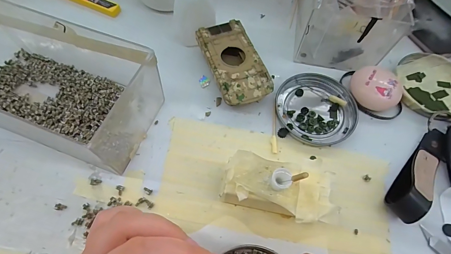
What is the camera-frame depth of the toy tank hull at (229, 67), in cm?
27.7
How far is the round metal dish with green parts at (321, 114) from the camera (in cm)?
26.8
